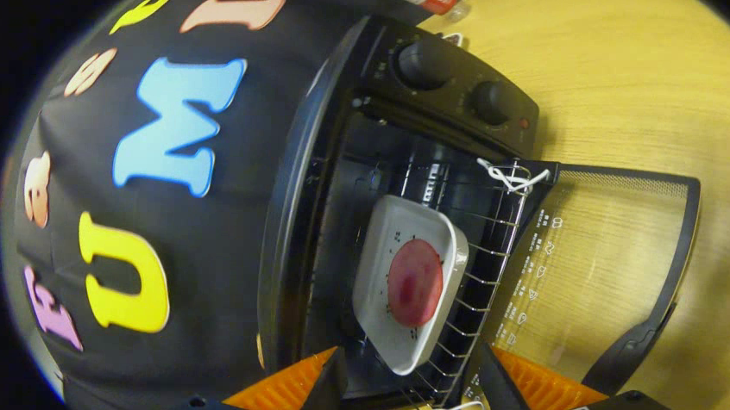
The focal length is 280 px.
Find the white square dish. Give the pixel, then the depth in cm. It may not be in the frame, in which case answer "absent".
(x=382, y=267), 27 centimeters
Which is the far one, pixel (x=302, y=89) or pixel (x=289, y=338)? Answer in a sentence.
Between pixel (x=302, y=89) and pixel (x=289, y=338), the greater distance from the camera belongs to pixel (x=302, y=89).
